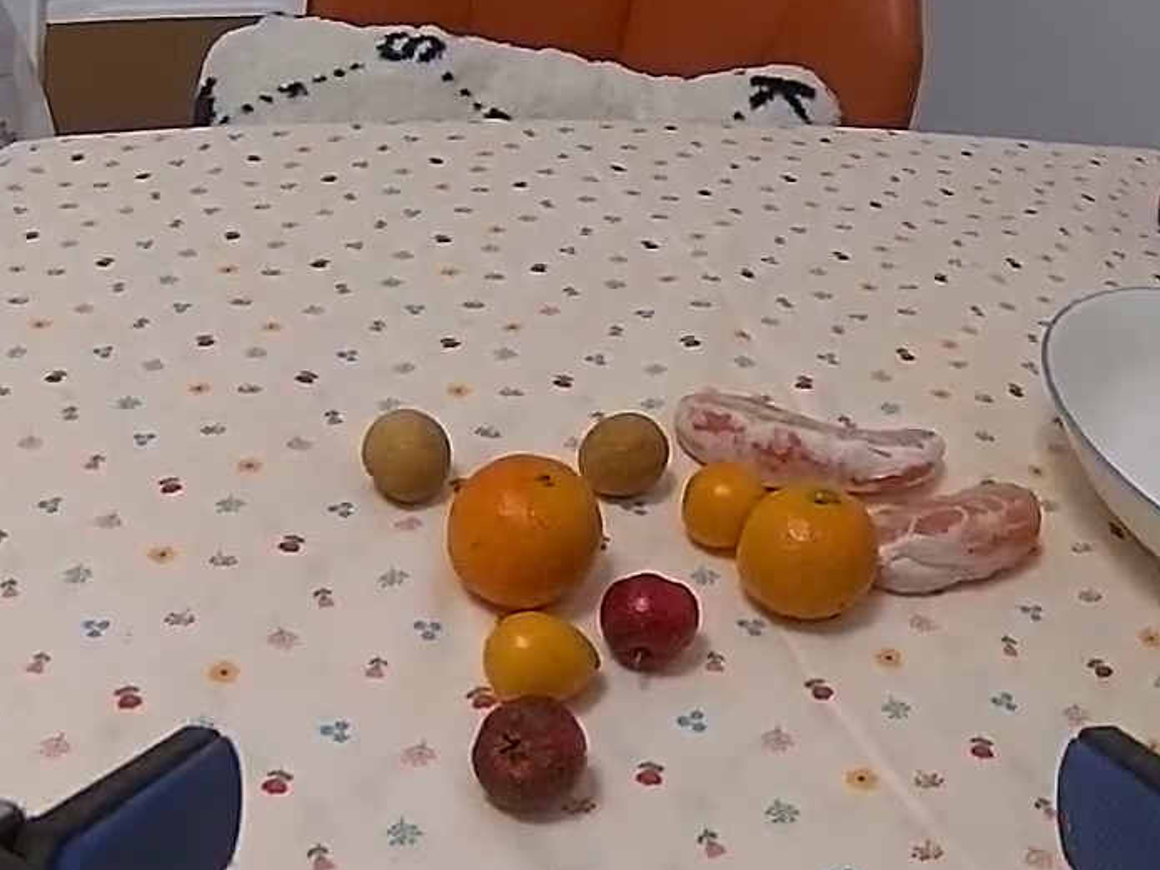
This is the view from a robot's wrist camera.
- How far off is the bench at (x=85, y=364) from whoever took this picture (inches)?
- 15.9 inches
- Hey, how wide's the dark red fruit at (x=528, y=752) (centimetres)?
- 2.7 centimetres
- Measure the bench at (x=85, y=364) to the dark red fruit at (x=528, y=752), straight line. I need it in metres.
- 0.238 metres
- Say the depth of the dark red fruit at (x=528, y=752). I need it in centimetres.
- 27.2 centimetres
